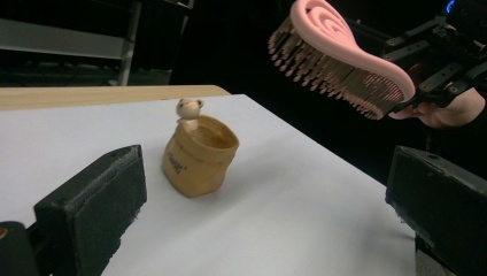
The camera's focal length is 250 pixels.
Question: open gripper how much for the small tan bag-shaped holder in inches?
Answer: About 3.0 in.

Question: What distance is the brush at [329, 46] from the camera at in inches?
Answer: About 4.6 in.

